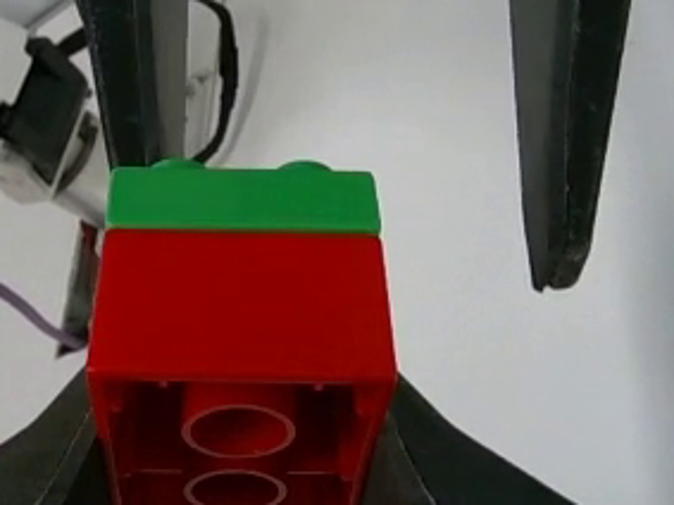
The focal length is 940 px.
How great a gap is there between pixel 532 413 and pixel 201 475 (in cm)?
31.8

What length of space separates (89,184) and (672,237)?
1.184 ft

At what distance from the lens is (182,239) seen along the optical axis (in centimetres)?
10.4

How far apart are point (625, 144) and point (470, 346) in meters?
0.117

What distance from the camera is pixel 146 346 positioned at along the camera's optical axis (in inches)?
3.74

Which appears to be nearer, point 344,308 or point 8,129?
point 344,308

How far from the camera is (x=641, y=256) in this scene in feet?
1.352

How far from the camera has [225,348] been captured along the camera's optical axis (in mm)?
96

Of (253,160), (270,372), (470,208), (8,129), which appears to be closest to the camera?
(270,372)

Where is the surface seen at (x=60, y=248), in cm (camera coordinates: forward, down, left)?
(72.0, -0.3, 21.7)

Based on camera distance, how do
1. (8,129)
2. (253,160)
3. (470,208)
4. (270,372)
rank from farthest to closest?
(253,160) > (8,129) > (470,208) > (270,372)

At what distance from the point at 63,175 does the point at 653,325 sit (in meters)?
0.369

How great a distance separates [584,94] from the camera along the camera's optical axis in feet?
0.420

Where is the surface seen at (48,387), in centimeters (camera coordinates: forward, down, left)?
(65.1, 9.5, 20.5)

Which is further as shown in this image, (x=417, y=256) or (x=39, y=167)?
(x=39, y=167)

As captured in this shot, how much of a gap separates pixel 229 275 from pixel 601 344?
0.329 m

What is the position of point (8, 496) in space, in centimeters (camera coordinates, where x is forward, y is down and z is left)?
(8.6, 2.3, 3.1)

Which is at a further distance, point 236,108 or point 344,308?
point 236,108

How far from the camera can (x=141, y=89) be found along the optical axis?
12.8 centimetres

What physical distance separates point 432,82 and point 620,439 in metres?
0.242

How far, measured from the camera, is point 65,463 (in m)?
0.095

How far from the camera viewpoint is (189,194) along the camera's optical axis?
0.108m

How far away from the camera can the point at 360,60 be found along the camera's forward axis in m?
0.592
